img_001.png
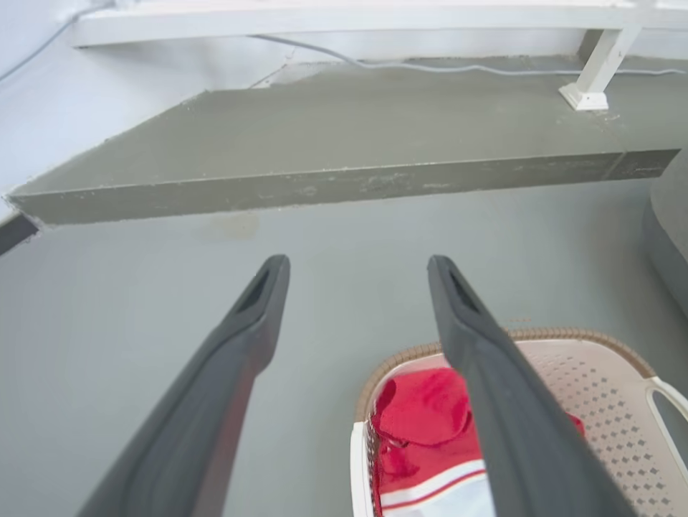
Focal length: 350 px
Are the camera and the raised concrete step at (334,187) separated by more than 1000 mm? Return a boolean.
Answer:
False
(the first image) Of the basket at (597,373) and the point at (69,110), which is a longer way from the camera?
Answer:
The point at (69,110)
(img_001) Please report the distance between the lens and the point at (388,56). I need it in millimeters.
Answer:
Approx. 747 mm
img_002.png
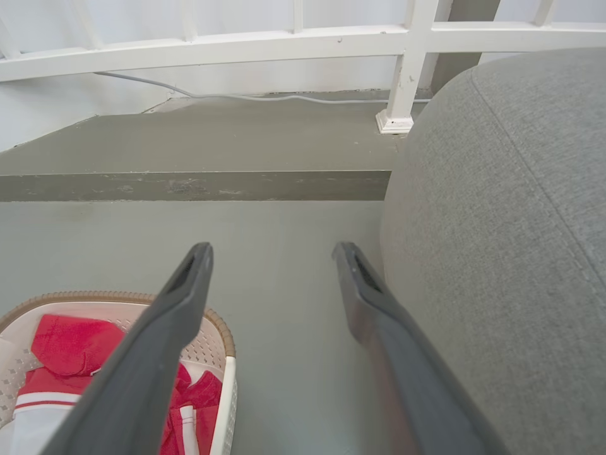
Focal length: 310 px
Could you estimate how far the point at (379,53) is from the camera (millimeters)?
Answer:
Approx. 560 mm
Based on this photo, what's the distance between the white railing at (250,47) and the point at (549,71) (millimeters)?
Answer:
Approx. 456 mm
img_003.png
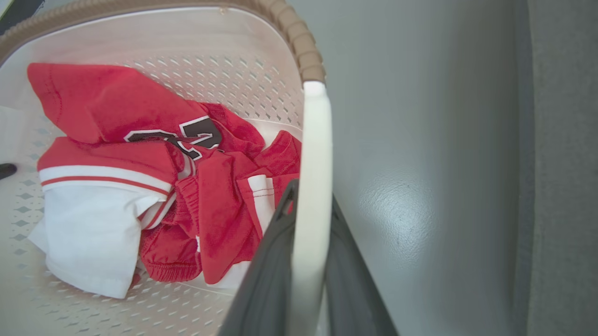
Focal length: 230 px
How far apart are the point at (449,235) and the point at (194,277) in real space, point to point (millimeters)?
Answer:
Approx. 264 mm
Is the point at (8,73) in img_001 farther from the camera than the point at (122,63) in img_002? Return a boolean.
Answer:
False
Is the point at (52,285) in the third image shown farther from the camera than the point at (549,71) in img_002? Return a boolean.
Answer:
False
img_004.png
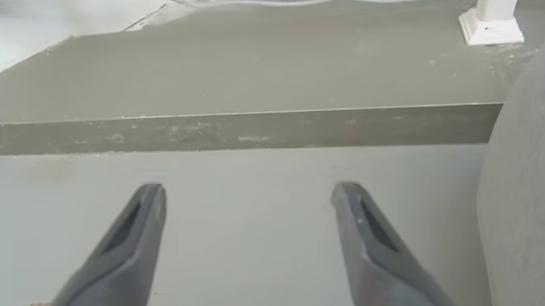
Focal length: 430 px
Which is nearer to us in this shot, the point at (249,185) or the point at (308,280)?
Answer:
The point at (308,280)
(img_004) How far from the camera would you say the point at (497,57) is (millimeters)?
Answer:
Approx. 605 mm
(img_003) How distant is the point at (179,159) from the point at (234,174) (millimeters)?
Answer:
Approx. 56 mm
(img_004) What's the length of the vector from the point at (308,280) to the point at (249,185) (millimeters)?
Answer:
Approx. 165 mm
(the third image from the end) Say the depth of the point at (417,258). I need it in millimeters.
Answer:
Approx. 281 mm
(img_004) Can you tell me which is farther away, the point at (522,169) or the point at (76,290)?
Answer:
The point at (522,169)
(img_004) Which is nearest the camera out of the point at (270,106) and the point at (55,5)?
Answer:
The point at (270,106)
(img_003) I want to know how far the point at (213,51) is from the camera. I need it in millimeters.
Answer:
Approx. 164 mm
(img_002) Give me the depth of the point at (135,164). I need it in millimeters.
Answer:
Approx. 605 mm
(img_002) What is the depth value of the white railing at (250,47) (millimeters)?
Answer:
Approx. 543 mm
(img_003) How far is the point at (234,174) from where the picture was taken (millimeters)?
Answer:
Approx. 213 mm
